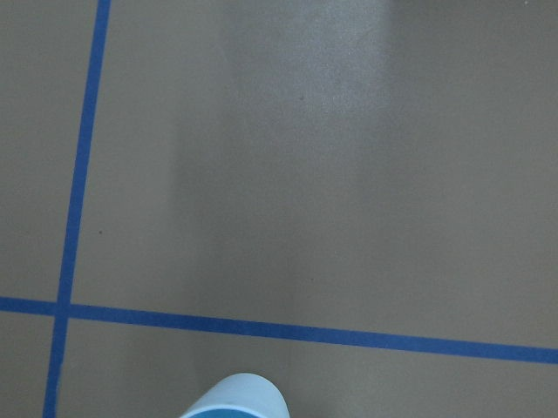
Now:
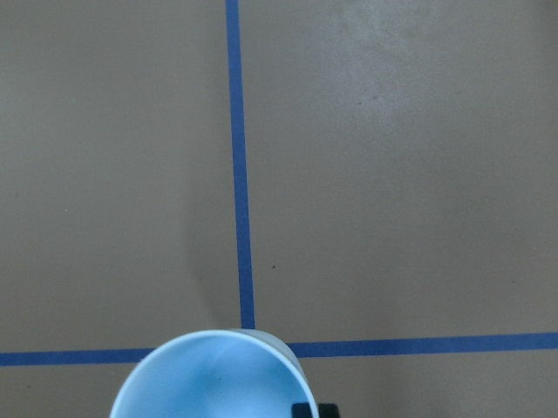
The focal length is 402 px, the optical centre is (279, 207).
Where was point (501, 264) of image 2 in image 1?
[306, 262]
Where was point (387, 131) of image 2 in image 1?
[232, 121]
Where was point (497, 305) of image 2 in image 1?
[295, 298]
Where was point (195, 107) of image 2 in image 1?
[53, 59]
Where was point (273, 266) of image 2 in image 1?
[100, 231]
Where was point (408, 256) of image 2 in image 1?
[227, 241]
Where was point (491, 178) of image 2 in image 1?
[314, 183]
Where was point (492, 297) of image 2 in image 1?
[292, 290]
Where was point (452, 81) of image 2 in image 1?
[299, 86]
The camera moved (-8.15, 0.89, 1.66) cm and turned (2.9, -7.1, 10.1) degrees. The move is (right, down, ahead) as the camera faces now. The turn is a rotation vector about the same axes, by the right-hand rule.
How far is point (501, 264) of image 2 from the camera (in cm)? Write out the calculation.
Match in image 1: (306, 262)
Lens distortion: small
Corrected for the turn = (306, 262) rotated by (-2.9, 7.1, -10.1) degrees = (368, 274)
Parallax in x = 368 - 501 = -133 px
Pixels from centre = 368 - 279 = 89 px
Depth = (focal length * move right - pixels from centre * move ahead) / parallax = (402 * (-8.15) - 89 * 1.66) / (-133) = (-3276.3 - 147.74) / (-133) = -3424.04 / (-133) = 25.7 cm
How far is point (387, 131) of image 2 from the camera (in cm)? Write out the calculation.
Match in image 1: (232, 121)
Lens distortion: small
Corrected for the turn = (232, 121) rotated by (-2.9, 7.1, -10.1) degrees = (270, 148)
Parallax in x = 270 - 387 = -117 px
Pixels from centre = 270 - 279 = -9 px
Depth = (focal length * move right - pixels from centre * move ahead) / parallax = (402 * (-8.15) - (-9) * 1.66) / (-117) = (-3276.3 - (-14.94)) / (-117) = -3261.36 / (-117) = 27.9 cm
